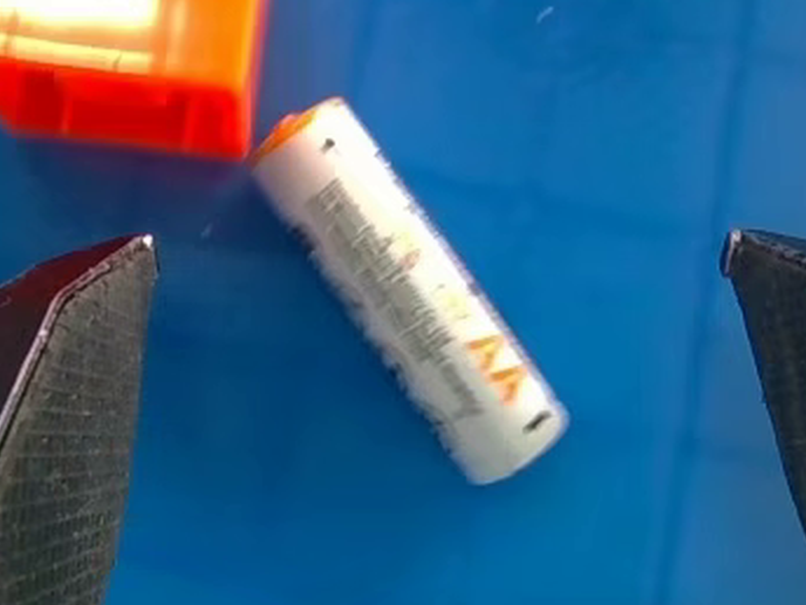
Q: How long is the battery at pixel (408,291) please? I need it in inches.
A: A ruler laid along the battery at pixel (408,291) would read about 2.2 in.
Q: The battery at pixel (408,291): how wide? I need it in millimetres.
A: Measured across, the battery at pixel (408,291) comes to 16 mm.
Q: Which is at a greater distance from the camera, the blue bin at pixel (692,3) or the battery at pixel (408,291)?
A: Looking at the blue bin at pixel (692,3) and the battery at pixel (408,291), the one further back is the blue bin.
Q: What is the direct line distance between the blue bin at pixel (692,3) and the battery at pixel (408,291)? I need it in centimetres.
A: The real-world distance between the blue bin at pixel (692,3) and the battery at pixel (408,291) is approximately 6.9 cm.
